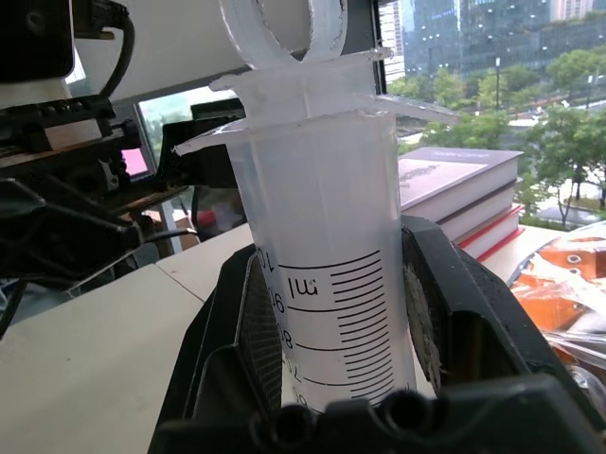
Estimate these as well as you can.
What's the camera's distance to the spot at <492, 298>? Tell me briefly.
6.4 cm or so.

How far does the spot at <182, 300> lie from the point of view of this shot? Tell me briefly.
Approximately 49.4 cm.

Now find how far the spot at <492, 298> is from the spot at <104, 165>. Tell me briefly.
It comes to 13.4 cm.

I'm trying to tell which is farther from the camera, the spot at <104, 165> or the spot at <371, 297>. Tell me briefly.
The more distant is the spot at <104, 165>.

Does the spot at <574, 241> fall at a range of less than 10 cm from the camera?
Nope

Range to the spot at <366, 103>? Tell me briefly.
It's roughly 7.5 cm from the lens.

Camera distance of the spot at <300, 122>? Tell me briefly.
That's 7.2 cm.

